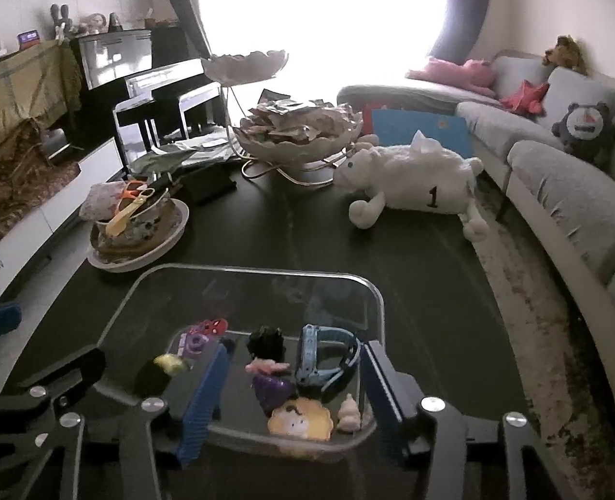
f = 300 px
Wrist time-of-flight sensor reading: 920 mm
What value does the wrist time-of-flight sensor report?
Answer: 920 mm
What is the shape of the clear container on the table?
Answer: Rectangular with rounded corners
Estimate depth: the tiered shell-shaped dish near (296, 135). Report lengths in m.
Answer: 0.524 metres
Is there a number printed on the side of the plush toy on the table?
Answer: Yes, a number is printed on its side.
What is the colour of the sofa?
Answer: Grey
